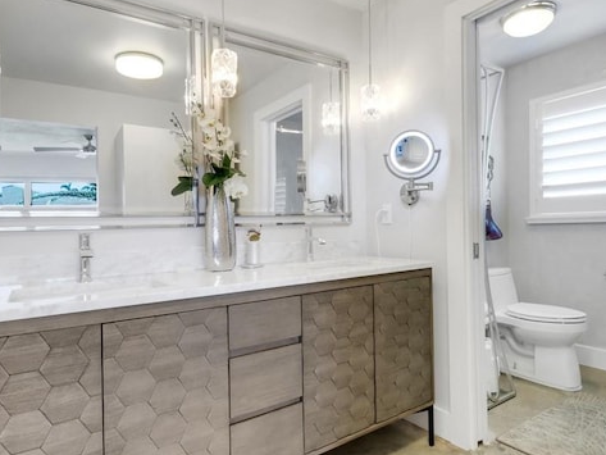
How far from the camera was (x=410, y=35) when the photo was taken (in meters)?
2.20

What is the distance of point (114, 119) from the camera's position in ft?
5.66

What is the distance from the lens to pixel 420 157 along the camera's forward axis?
6.88 ft

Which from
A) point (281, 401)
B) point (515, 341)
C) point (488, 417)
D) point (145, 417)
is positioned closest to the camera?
point (145, 417)

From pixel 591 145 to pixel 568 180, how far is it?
0.27 metres

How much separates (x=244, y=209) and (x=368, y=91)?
0.99 m

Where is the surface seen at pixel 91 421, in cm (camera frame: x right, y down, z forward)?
(-59, 54, 106)

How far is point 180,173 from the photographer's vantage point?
185cm

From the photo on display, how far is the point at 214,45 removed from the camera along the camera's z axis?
6.40 feet

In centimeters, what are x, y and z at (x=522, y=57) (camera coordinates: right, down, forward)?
(175, -136, 319)

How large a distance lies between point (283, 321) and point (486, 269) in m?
1.37

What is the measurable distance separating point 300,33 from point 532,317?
91.6 inches

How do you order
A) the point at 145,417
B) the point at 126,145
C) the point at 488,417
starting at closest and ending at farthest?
the point at 145,417, the point at 126,145, the point at 488,417

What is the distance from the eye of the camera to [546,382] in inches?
103

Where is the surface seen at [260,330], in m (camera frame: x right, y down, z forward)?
(-0.15, 0.37, 1.38)

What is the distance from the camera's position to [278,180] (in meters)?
2.19

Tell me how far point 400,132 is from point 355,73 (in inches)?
21.0

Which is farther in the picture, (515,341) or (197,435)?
(515,341)

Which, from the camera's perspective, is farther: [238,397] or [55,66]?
[55,66]

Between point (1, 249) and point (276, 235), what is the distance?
1204 mm

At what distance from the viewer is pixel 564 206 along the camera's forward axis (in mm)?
2996

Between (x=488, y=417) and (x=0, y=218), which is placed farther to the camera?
(x=488, y=417)

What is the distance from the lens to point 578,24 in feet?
8.88
